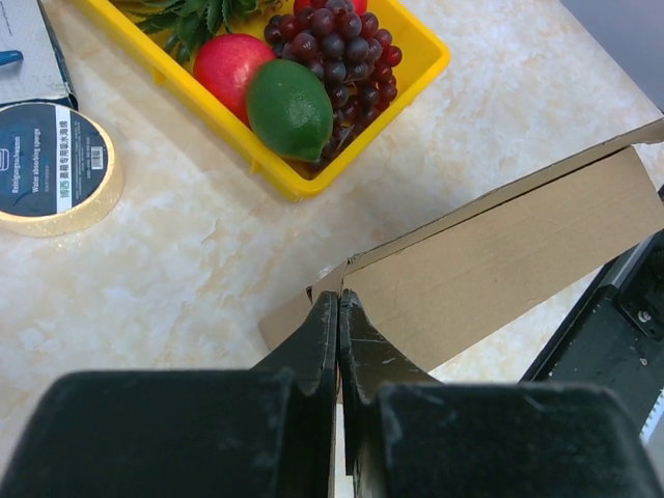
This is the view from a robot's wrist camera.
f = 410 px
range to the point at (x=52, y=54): 33.7 centimetres
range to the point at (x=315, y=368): 8.0 centimetres
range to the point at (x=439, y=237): 21.4 centimetres
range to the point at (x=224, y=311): 35.0 centimetres
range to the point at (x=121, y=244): 34.2 centimetres
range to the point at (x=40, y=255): 32.2 centimetres
